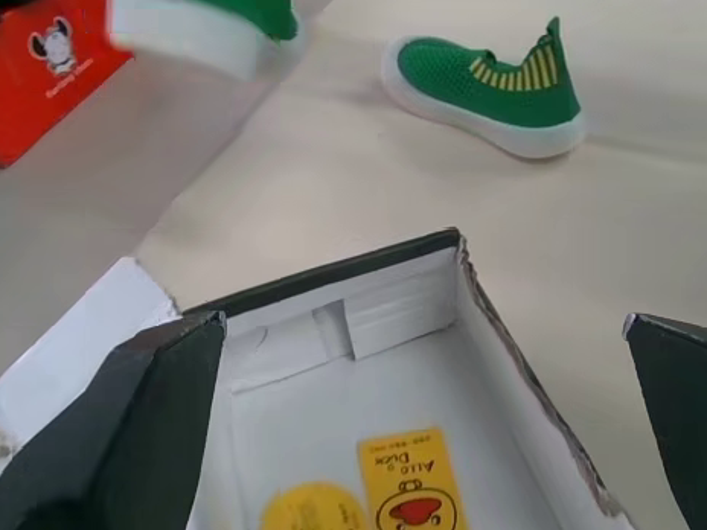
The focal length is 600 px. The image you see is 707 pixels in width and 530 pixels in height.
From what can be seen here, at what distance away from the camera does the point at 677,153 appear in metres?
0.369

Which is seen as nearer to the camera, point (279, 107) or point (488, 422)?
point (488, 422)

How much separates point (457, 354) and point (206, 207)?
0.190 metres

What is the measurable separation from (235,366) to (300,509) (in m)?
0.071

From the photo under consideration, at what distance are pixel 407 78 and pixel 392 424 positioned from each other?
0.855 feet

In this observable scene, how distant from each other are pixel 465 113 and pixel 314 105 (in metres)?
0.113

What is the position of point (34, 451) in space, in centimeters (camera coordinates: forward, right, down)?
(6.4, -3.4, 2.0)

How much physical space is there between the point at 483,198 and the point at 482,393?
0.457 ft

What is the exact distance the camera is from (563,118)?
0.369 m

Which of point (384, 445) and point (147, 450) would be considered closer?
point (147, 450)

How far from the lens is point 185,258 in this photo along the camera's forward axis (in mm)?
353

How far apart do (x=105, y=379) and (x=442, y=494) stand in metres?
0.193

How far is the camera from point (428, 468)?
0.245 metres

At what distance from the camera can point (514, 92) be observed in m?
0.373

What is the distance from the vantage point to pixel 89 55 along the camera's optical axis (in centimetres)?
48.8

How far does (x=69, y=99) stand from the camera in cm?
47.6

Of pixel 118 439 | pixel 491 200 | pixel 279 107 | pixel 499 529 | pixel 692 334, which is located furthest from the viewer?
pixel 279 107

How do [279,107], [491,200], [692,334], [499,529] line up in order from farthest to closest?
[279,107]
[491,200]
[499,529]
[692,334]

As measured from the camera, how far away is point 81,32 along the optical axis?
47.8cm

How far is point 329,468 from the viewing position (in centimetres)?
25.1

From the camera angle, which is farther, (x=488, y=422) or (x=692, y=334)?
(x=488, y=422)

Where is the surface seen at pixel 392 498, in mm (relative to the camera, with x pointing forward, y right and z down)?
(239, 16, 95)

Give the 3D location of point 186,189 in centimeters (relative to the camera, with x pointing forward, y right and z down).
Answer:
(39.9, -10.8, -4.8)
